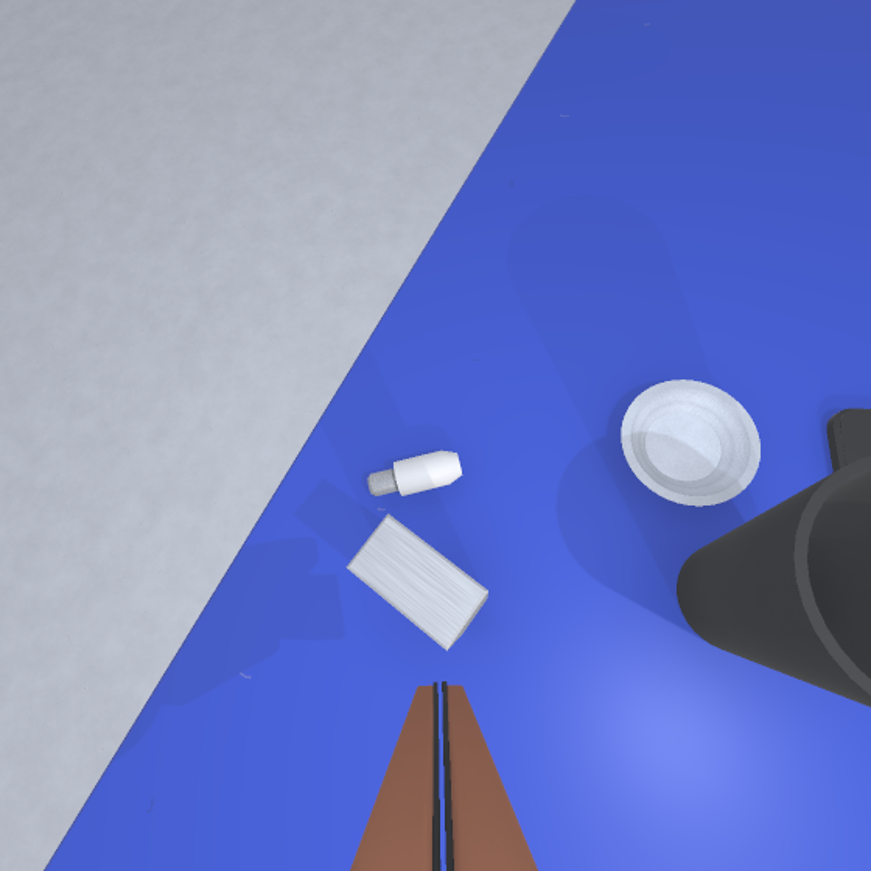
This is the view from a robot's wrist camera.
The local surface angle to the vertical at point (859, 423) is 90 degrees.
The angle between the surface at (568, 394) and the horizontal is 0 degrees.
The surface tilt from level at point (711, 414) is 42 degrees.
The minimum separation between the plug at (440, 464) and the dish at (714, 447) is 3 inches.
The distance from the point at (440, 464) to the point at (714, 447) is 5 inches.
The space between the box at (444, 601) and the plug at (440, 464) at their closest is 1 inch.
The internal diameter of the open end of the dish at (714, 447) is 2 inches.
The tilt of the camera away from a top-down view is 20 degrees.
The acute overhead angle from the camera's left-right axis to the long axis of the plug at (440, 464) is 13 degrees.
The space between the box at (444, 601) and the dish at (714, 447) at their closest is 3 inches.
